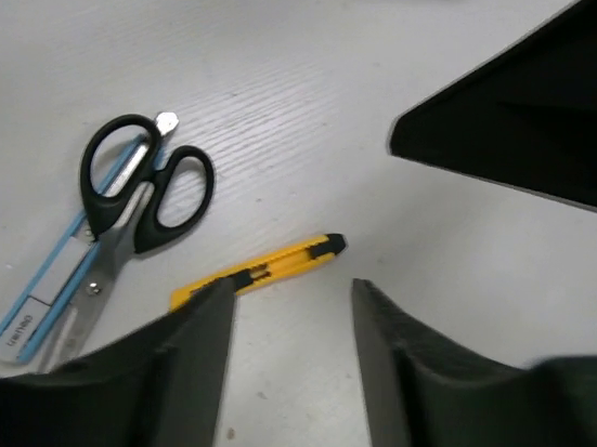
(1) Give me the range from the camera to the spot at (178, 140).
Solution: approx. 23.5 cm
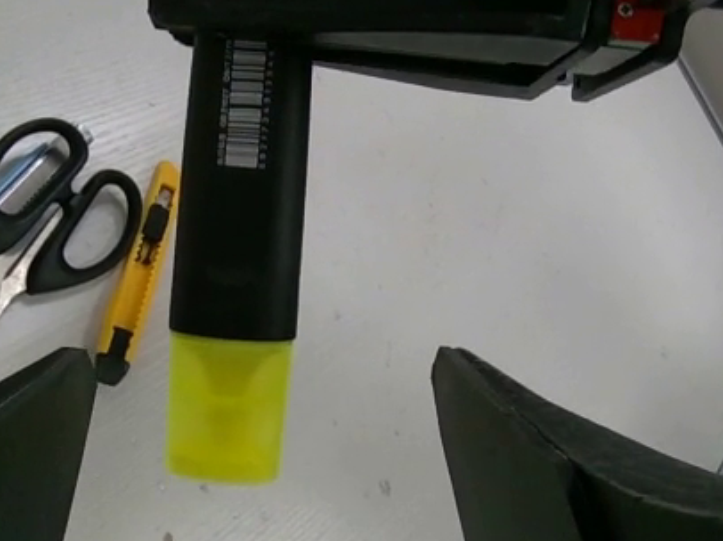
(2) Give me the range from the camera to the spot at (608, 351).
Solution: approx. 45.8 cm
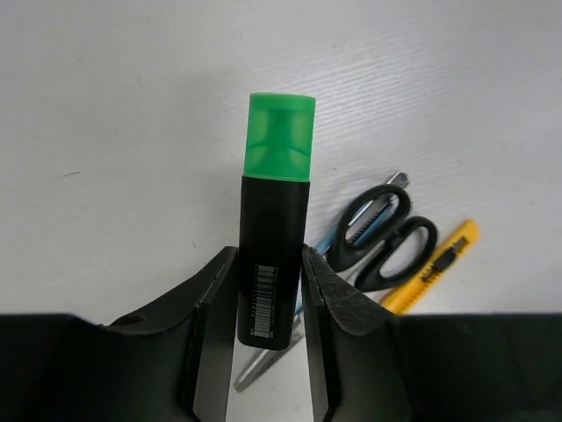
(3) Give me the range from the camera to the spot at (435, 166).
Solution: approx. 21.4 cm
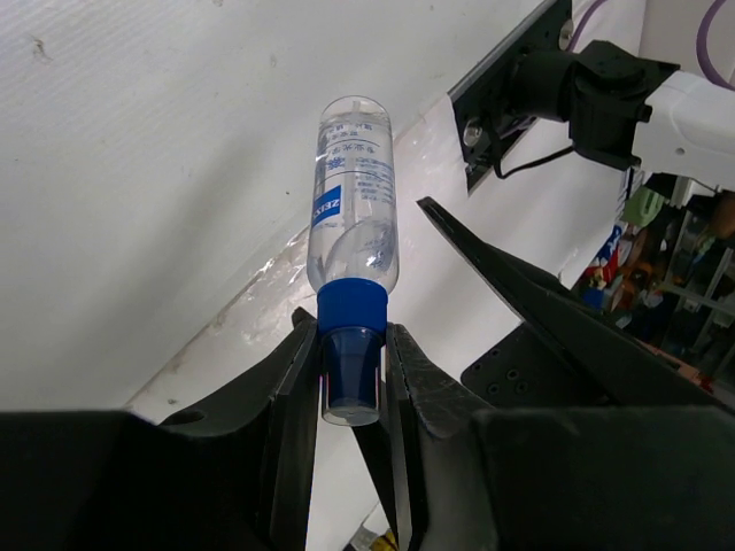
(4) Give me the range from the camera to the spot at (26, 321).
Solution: approx. 23.7 cm
